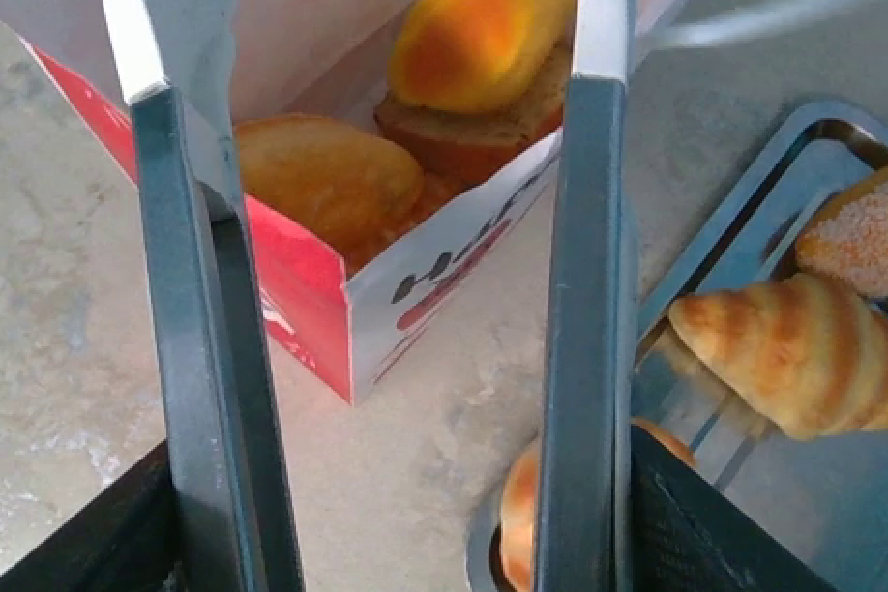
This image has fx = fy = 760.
> Euclidean distance to the gripper's fingertips: which is larger, that of the croissant @ (801, 351) or that of the oblong roll @ (482, 28)? Name the object.
the croissant
> is the tray @ (859, 502) right of my fingertips?
yes
> Looking at the picture, is the oblong roll @ (482, 28) down or up from the tray @ (859, 502)? Just say which.
up
